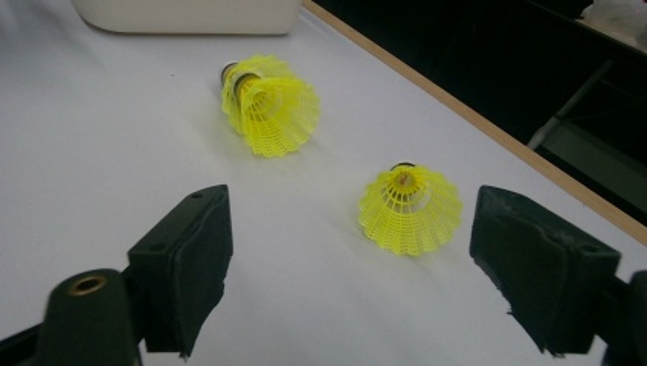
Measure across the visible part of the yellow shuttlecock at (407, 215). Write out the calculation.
True span ≈ 6.0 cm
Edges: (391, 249), (430, 171)
Span in pixels = sqrt((430 - 391)^2 + (249 - 171)^2) = 87 px
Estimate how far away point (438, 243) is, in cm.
21.9
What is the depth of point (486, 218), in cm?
9.0
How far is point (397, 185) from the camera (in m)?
0.260
